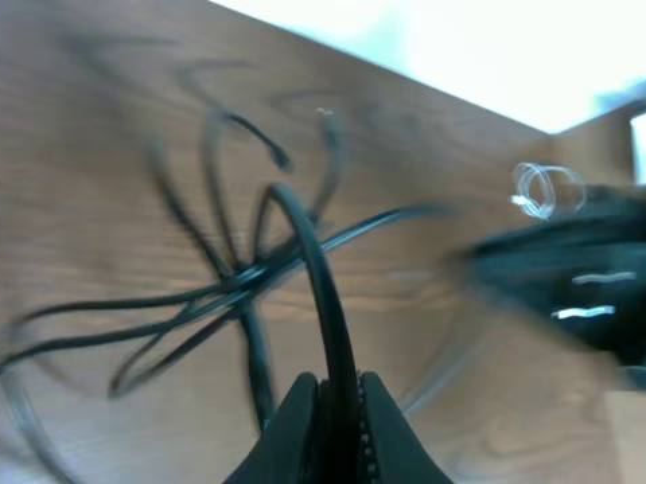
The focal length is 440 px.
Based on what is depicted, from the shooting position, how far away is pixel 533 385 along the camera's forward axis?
2.249 ft

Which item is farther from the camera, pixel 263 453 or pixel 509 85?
pixel 509 85

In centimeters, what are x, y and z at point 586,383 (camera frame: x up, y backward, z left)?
(-26.4, -79.0, -48.9)

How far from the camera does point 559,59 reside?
26.10 inches

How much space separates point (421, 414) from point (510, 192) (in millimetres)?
443

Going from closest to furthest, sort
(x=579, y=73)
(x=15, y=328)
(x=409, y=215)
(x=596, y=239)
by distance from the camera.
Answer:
(x=596, y=239) → (x=15, y=328) → (x=409, y=215) → (x=579, y=73)

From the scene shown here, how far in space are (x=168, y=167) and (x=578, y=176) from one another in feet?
2.69

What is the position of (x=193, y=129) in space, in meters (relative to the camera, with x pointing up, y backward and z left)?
(0.111, -0.435, 0.128)

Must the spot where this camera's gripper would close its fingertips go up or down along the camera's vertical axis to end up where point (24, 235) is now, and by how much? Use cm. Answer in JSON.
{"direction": "up", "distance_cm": 3.8}

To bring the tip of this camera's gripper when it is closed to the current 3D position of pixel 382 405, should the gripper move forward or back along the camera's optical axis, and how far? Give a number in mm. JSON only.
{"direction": "back", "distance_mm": 20}

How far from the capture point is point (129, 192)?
387 mm

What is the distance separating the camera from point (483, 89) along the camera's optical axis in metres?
0.73

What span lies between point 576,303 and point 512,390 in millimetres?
513

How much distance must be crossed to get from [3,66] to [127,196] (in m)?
0.13

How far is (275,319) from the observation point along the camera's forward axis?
0.44 meters

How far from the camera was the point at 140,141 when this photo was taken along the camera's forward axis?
1.319 feet

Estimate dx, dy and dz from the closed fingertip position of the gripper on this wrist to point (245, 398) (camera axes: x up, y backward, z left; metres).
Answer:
(-0.111, -0.312, 0.074)

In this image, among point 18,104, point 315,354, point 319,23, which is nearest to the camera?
point 18,104

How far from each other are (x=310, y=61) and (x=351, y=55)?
3.11 inches

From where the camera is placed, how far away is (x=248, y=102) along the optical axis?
481 millimetres

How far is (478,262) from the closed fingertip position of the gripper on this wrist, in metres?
0.13

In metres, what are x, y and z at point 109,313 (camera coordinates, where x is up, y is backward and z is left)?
(-0.058, -0.357, 0.172)

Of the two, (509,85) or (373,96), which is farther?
(509,85)

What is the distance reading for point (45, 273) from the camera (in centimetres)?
33.7

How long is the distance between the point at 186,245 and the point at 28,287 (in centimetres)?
12.4

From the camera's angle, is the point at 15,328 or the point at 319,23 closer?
the point at 15,328

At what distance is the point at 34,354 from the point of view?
12.68 inches
